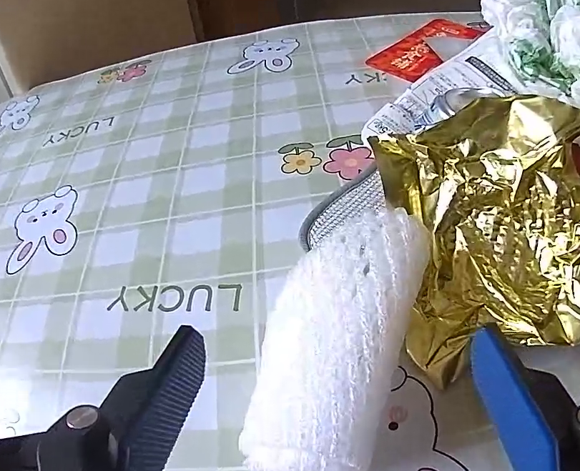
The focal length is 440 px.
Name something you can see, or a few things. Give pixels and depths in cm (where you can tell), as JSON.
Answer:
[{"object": "crumpled gold foil bag", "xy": [510, 230], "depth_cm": 20.2}, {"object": "white foam net sleeve", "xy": [338, 346]}, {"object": "red packet", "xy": [421, 52], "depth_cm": 35.4}, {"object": "checked tablecloth", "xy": [167, 195], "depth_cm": 34.2}, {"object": "white-green plastic bag", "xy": [574, 52], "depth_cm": 20.5}]

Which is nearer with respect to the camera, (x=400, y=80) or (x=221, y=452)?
(x=221, y=452)

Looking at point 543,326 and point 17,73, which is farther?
point 17,73

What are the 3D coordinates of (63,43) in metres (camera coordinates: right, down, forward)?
(-0.381, -0.305, 0.605)

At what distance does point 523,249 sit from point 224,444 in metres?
0.18

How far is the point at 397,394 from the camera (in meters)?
0.21

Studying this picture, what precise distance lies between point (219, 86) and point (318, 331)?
354mm

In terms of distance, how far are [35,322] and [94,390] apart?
0.08m

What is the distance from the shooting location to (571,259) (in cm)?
18.0

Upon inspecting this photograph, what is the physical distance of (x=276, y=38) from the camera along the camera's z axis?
521 millimetres

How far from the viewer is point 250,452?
16.4 cm

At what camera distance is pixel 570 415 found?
2.73 inches

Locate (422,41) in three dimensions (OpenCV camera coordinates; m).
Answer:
(0.121, -0.182, 0.369)

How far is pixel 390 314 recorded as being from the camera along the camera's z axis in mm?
175

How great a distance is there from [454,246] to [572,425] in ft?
0.50

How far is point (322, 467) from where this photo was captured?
0.499ft

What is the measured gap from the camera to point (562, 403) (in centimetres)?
7.4

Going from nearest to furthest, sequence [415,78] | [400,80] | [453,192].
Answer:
[453,192] → [415,78] → [400,80]
